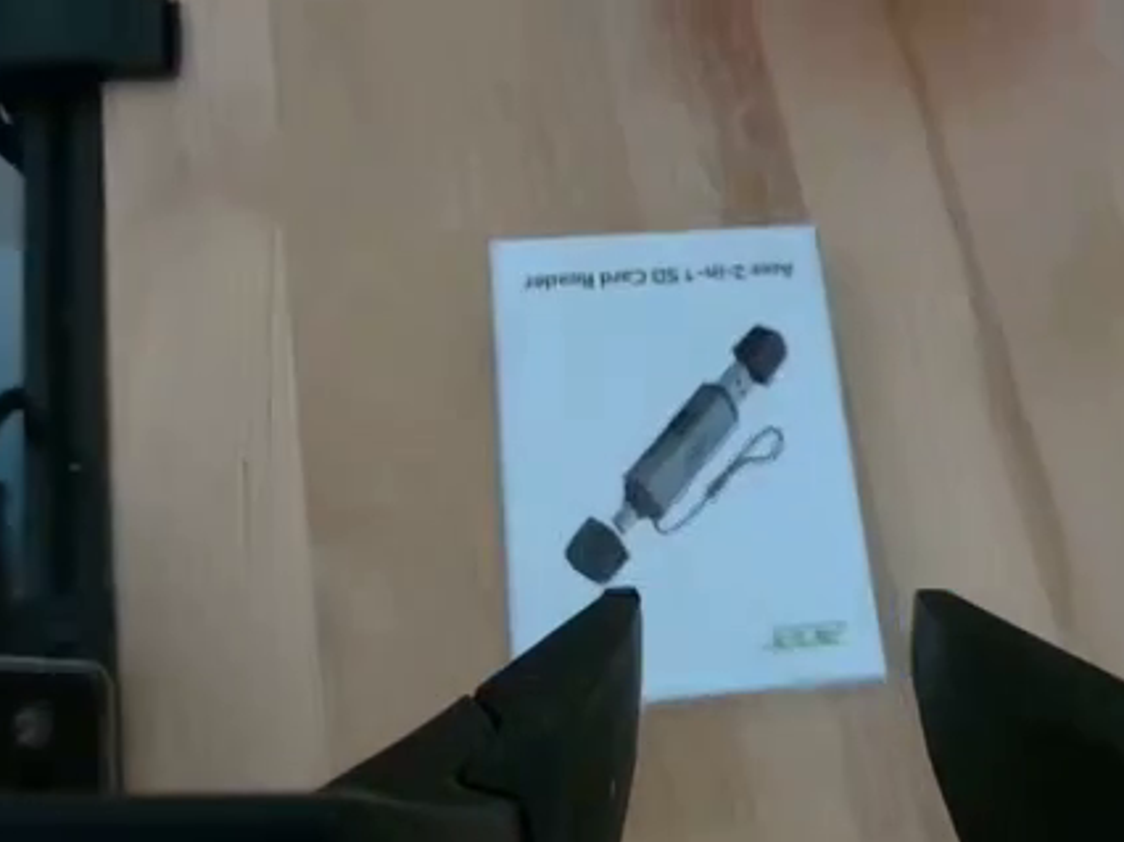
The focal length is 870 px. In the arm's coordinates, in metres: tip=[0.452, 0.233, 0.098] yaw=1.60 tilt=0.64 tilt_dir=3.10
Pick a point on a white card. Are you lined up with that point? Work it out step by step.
White card: at (684, 463)
Where the gripper would land if lowered vertically: (717, 670)
Error right in the picture ≈ -0.008 m
Error up in the picture ≈ 0.048 m
Picture right, in the arm's axes = (cos(yaw), sin(yaw)) = (cos(1.60), sin(1.60)) = (-0.029, 1.000)
Picture up, in the arm's axes = (-sin(yaw), cos(yaw)) = (-1.000, -0.029)
Move = error right · picture right + error up · picture up = -0.008 · (-0.029, 1.000) + 0.048 · (-1.000, -0.029) = (-0.048, -0.009) m
New position = tip + move = (0.452, 0.233) + (-0.048, -0.009) = (0.404, 0.224) m
Length of the move = √((-0.048)² + (-0.009)²) = 0.049 m
Lined up (within 0.02 m)? 0.049 ≥ 0.02, so no
